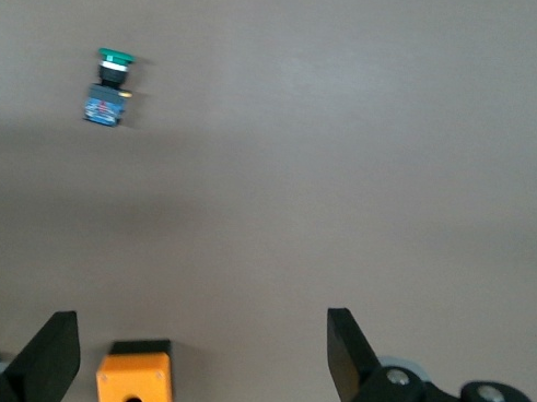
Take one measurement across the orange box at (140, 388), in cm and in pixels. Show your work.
Physical span: about 7.8 cm
Edge pixels: (97, 388), (171, 388)
Span in pixels = 171 - 97 = 74 px
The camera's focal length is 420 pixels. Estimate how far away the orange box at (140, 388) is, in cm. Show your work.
Depth = focal length * physical span / span in pixels = 420 * 7.8 / 74 = 44.3 cm
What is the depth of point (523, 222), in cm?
48.7
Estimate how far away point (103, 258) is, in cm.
49.3
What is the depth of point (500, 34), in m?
0.457
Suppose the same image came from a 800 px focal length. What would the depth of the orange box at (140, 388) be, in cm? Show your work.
Depth = focal length * physical span / span in pixels = 800 * 7.8 / 74 = 84.3 cm
